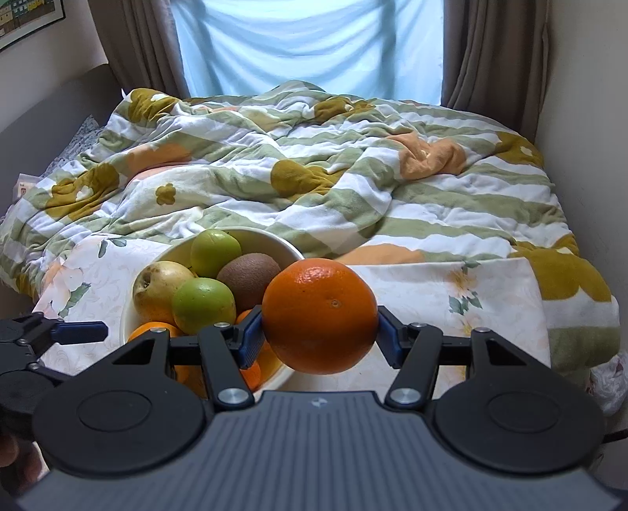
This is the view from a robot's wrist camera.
Query: Let me know the depth of point [367, 230].
Result: Point [367, 230] sits about 57.7 cm away.
Query: In this picture, how far from the camera is point [136, 46]?
Result: That's 100.1 cm.
Query: Distance of point [388, 299] from the lens?
Result: Point [388, 299] sits about 27.5 cm away.
Query: How far off is point [375, 311] from whoever took this picture?
Result: Close to 12.2 cm.
Query: I'd like to know the distance between point [136, 46] and point [367, 230].
Result: That's roughly 143.6 cm.
Query: Point [530, 324] vs point [108, 111]: is the first one farther from the camera? Reply YES or NO.
Result: NO.
Query: How much distance lies between point [388, 299] and point [375, 311], point to point?
Result: About 16.1 cm.
